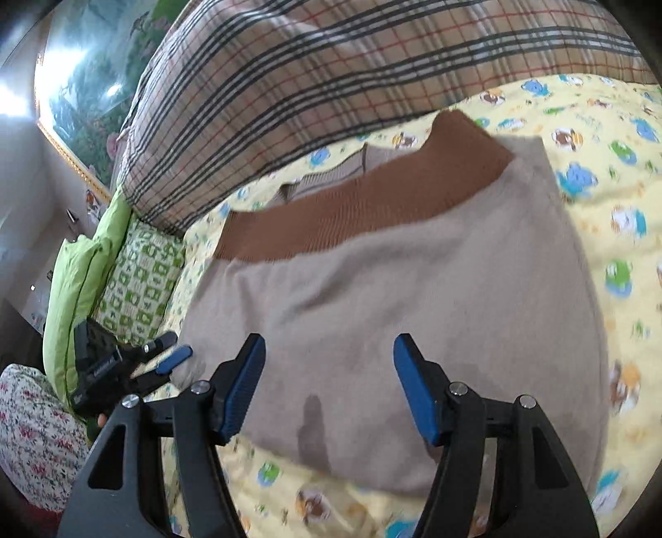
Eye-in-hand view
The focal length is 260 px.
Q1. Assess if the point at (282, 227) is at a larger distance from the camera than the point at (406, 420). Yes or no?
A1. yes

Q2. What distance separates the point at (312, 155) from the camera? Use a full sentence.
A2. The depth at the point at (312, 155) is 14 inches.

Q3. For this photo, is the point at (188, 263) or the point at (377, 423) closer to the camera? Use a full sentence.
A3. Comparing the point at (188, 263) and the point at (377, 423), the smaller distance from the camera belongs to the point at (377, 423).

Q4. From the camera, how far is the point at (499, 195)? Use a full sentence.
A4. The picture puts the point at (499, 195) at a depth of 6 inches.

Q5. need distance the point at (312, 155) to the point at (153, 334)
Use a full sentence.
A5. Measured point to point, the point at (312, 155) and the point at (153, 334) are 23 inches apart.

